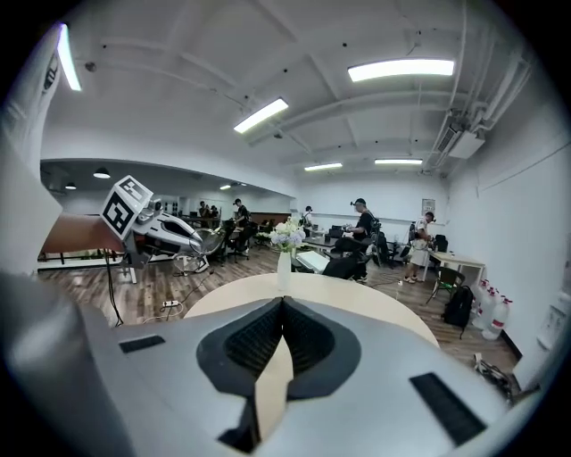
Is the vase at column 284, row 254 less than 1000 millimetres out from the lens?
Yes.
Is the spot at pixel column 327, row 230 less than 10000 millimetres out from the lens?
Yes.
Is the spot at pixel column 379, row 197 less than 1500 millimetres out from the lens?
No.
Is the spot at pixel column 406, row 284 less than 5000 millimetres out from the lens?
Yes.
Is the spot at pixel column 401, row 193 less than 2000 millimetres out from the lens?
No.
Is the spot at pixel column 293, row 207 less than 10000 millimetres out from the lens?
Yes.
